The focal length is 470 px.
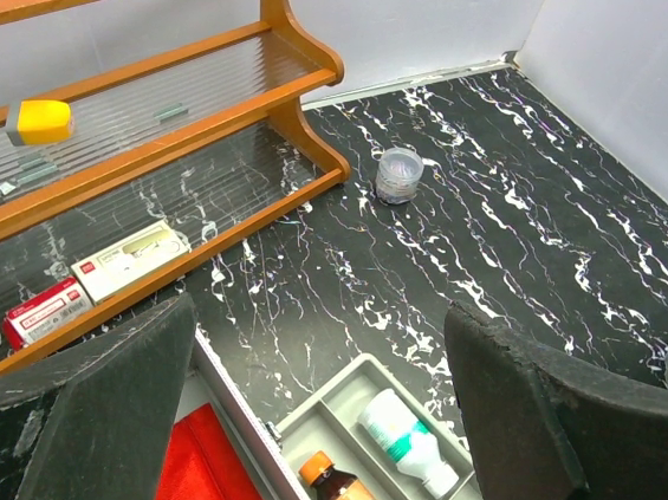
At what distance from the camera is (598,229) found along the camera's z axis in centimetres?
67.0

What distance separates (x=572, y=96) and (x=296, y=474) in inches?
32.43

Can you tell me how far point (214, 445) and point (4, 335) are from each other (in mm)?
258

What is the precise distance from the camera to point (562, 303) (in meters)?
0.584

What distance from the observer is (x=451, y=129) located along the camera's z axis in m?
0.767

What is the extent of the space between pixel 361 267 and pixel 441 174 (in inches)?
8.74

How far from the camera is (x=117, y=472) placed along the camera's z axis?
0.096m

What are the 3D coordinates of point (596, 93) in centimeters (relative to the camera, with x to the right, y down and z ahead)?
(46.8, -27.8, 83.0)

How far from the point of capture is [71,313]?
46.0cm

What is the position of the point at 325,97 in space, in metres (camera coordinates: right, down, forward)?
(-0.014, -0.254, 0.771)

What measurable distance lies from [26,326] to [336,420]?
0.311m

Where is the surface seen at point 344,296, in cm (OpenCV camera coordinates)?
(1.2, 5.4, 55.0)

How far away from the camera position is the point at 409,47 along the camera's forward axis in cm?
80.8

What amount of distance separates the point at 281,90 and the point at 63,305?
1.054 ft

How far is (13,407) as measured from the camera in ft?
0.209

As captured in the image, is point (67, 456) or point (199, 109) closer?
point (67, 456)

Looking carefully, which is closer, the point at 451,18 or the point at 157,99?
the point at 157,99

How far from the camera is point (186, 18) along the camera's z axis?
0.588m

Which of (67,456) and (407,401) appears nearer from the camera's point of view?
(67,456)

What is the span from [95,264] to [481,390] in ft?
1.554

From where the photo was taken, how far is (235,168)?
0.652 m

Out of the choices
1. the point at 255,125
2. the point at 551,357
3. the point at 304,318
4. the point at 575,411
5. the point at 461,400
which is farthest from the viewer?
the point at 255,125

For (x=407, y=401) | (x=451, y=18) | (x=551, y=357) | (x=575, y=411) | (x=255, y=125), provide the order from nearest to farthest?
(x=575, y=411) → (x=551, y=357) → (x=407, y=401) → (x=255, y=125) → (x=451, y=18)
